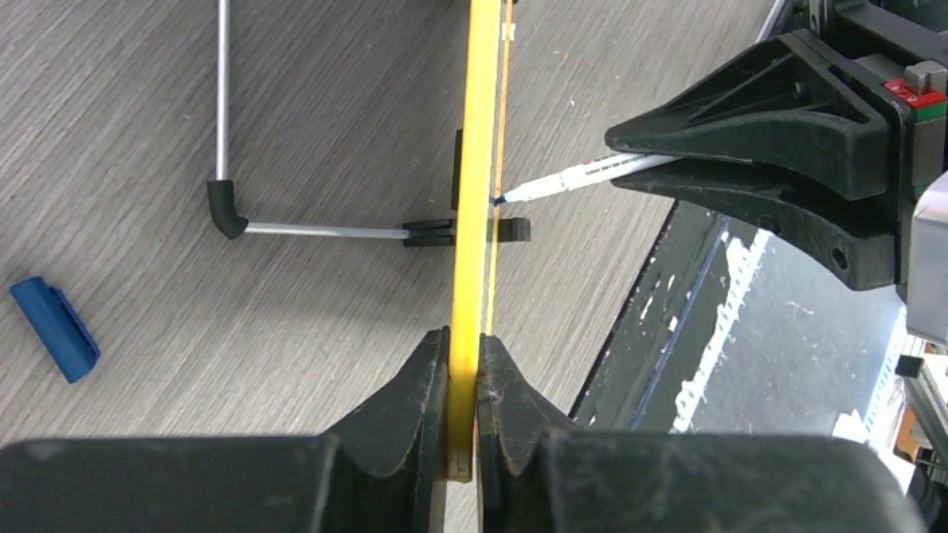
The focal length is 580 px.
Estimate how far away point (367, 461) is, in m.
0.070
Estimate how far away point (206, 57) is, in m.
0.249
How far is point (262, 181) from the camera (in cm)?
26.7
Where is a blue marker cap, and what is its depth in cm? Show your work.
Position in the image: (54, 330)
Edge pixels: (26, 279), (89, 373)
Span in pixels = √((89 − 26)² + (373 − 279)²) = 113 px
True span ≈ 4.2 cm
Distance from the camera = focal length × true span ÷ span in pixels = 580 × 4.2 ÷ 113 = 21.6 cm
